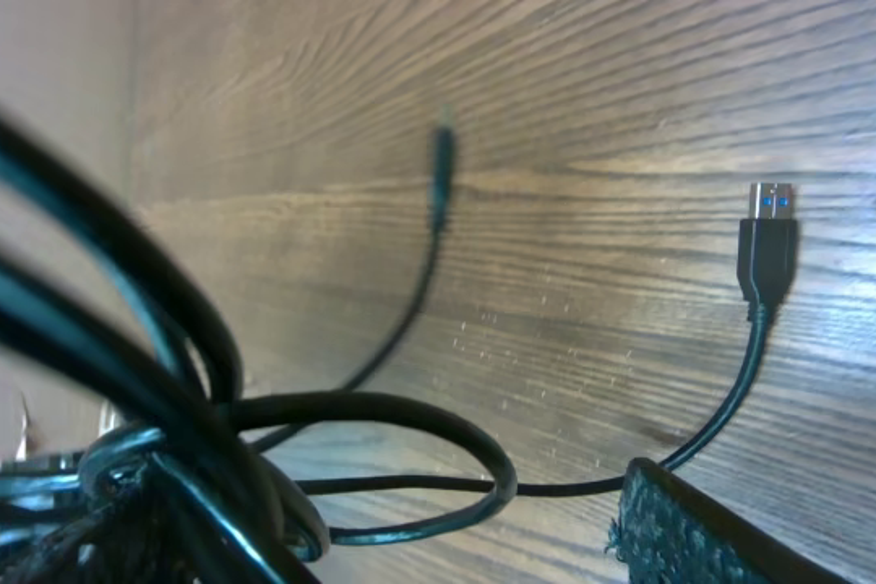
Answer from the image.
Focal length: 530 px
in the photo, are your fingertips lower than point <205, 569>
no
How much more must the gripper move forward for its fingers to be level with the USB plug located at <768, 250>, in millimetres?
about 104 mm
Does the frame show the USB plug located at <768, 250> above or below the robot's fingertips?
above
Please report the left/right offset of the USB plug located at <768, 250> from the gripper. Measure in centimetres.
right 12.3 cm
